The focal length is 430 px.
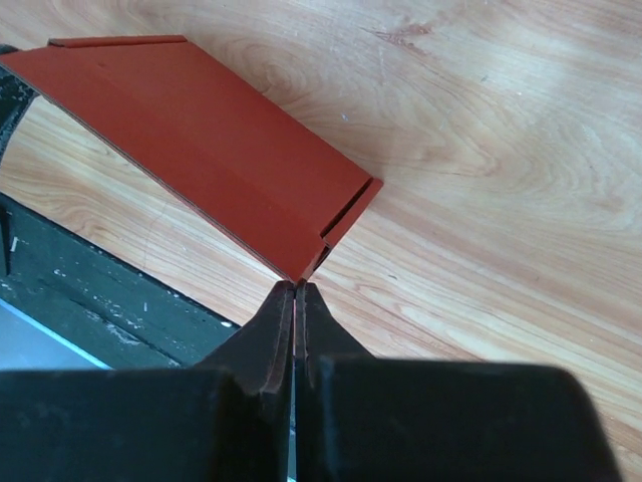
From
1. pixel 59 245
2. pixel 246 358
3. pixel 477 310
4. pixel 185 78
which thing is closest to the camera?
pixel 246 358

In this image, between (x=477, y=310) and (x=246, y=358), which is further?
(x=477, y=310)

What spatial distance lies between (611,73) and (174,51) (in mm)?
183

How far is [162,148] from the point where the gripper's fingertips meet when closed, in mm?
63

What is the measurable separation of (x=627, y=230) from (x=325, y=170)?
130 mm

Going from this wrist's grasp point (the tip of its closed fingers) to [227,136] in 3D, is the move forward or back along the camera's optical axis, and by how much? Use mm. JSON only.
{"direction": "forward", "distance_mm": 23}

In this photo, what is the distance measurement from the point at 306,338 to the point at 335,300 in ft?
0.549

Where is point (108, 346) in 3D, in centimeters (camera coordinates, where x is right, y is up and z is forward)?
(-18.0, -9.0, 35.3)

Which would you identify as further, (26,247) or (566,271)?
(26,247)

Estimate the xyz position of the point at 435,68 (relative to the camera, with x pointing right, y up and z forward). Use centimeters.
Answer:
(4.9, 7.3, 18.6)

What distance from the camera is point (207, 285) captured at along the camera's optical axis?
0.290 m

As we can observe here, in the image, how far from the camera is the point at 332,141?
215 mm

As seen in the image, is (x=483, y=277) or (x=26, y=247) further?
(x=26, y=247)

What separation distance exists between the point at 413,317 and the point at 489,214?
0.073 m

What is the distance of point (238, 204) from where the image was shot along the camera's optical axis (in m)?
0.146

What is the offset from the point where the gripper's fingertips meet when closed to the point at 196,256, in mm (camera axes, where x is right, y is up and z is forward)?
(-68, 7, 133)

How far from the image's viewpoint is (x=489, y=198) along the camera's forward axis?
202mm

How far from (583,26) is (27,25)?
0.292 metres

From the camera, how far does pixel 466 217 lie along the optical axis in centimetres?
21.0

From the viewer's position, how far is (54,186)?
30.1 centimetres

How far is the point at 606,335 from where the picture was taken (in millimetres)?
212

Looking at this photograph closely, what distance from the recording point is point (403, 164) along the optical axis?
209 mm

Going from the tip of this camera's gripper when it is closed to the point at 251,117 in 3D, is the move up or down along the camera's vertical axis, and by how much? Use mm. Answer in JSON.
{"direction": "up", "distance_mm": 72}

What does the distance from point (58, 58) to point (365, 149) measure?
0.134 meters

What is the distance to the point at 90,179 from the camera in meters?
0.285

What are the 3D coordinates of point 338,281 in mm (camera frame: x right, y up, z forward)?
(10, -23, 251)

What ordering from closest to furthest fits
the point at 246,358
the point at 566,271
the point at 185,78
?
the point at 246,358 < the point at 185,78 < the point at 566,271
